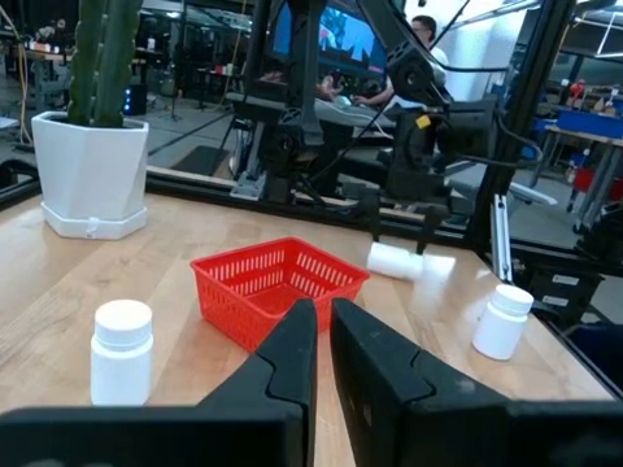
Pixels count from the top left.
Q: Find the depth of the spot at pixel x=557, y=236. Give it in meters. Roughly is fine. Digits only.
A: 3.92
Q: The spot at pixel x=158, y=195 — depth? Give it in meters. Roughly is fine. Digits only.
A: 0.72
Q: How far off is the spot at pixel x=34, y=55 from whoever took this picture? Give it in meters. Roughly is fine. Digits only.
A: 3.98
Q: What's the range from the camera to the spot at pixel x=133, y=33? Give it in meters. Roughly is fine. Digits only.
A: 0.48
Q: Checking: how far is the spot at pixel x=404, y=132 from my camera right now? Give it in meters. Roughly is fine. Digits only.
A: 0.59
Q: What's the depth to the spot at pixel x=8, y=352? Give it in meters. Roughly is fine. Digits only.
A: 0.31
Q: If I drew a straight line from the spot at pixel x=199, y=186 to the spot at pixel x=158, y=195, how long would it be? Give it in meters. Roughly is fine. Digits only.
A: 0.08
